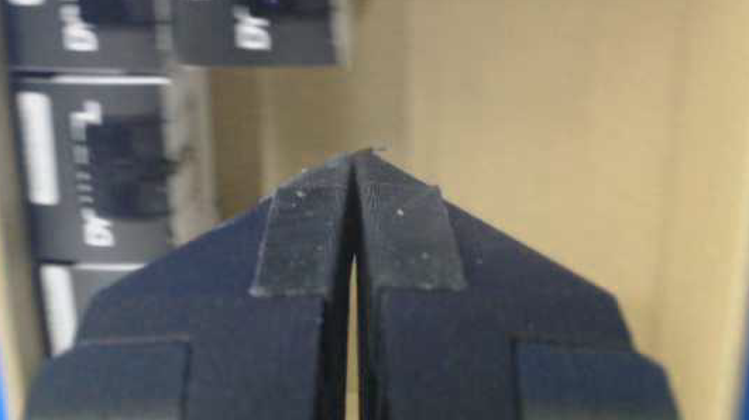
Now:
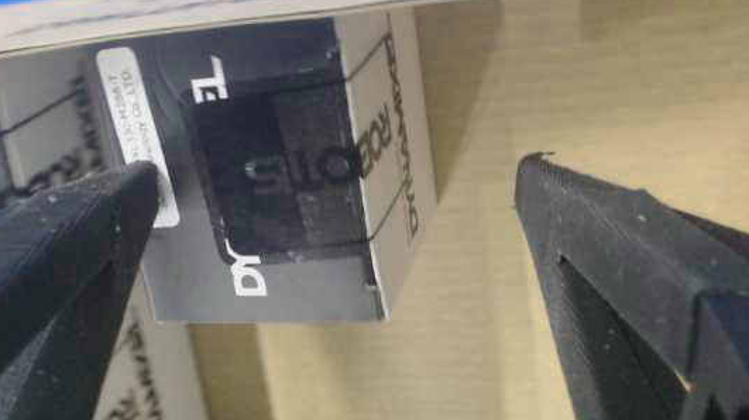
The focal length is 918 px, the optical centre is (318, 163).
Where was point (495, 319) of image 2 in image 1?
[491, 110]
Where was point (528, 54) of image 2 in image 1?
out of view
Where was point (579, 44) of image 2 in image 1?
out of view
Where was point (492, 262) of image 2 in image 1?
[496, 69]
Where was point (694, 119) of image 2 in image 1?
out of view
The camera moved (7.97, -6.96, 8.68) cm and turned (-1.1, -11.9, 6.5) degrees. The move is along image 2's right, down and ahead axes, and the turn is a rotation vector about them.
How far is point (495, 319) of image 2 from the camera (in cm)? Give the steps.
In image 1: (491, 110)
Lens distortion: small
Without the rotation = (491, 110) rotated by (1.1, 11.9, -6.5) degrees = (691, 57)
Disparity in y = 57 - 319 = -262 px
Pixels from centre = 57 - 163 = -106 px
Depth = (focal length · move down - pixels from centre · move ahead) / disparity = (918 · (-6.96) - (-106) · 8.68) / (-262) = (-6389.28 - (-920.08)) / (-262) = -5469.2 / (-262) = 20.9 cm
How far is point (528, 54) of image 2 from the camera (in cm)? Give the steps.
In image 1: out of view, so can't triangulate
Depth ≈ 18.4 cm
